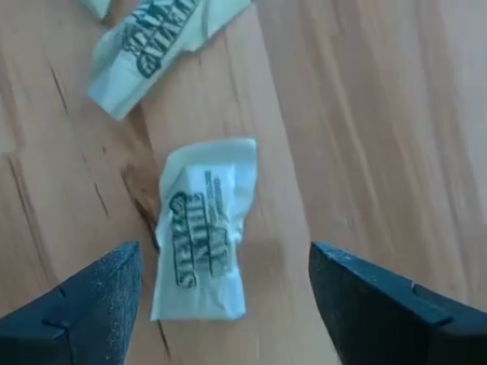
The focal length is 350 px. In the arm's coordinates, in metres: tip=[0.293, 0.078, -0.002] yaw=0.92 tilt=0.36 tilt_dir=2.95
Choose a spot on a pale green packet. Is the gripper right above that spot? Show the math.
Pale green packet: at (167, 27)
Spot straight below the gripper: (229, 252)
Offset right in the image ≈ -0.019 m
Offset up in the image ≈ 0.071 m
Image right, in the arm's axes = (cos(yaw), sin(yaw)) = (cos(0.92), sin(0.92)) = (0.606, 0.796)
Image up, in the arm's axes = (-sin(yaw), cos(yaw)) = (-0.796, 0.606)
Move = offset right × image right + offset up × image up = -0.019 × (0.606, 0.796) + 0.071 × (-0.796, 0.606) = (-0.068, 0.028) m
Goal = tip + move = (0.293, 0.078) + (-0.068, 0.028) = (0.225, 0.106) m
Distance to move = √((-0.068)² + 0.028²) = 0.074 m
Lined up (within 0.02 m)? 0.074 ≥ 0.02, so no
